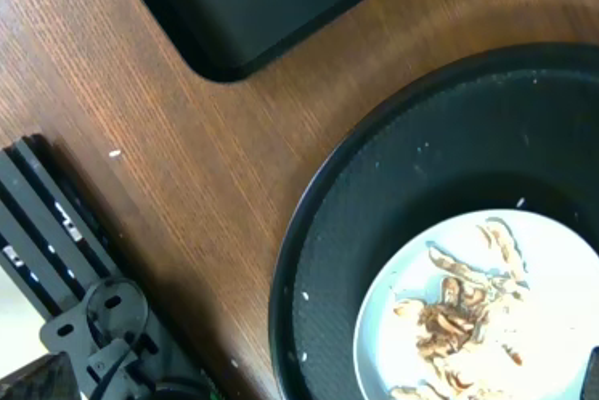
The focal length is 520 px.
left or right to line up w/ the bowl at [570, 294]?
right
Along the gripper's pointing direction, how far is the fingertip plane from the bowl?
23.3 cm
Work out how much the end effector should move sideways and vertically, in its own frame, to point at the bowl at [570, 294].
16.9 cm right / 15.7 cm down
